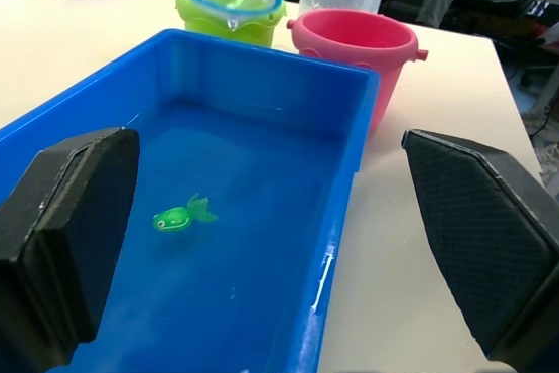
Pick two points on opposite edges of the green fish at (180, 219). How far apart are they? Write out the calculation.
Real size ≈ 3.5 cm
Endpoints: (160, 230), (207, 206)
Size in pixels = √((207 − 160)² + (230 − 206)²) = 53 px
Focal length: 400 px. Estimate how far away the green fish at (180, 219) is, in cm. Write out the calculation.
Distance from the camera = focal length × real size / size in pixels = 400 × 3.5 / 53 = 26.4 cm
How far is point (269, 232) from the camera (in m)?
0.247
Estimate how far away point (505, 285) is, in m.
0.064
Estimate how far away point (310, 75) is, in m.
0.318
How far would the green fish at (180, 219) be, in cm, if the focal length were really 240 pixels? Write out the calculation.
Distance from the camera = focal length × real size / size in pixels = 240 × 3.5 / 53 = 15.8 cm
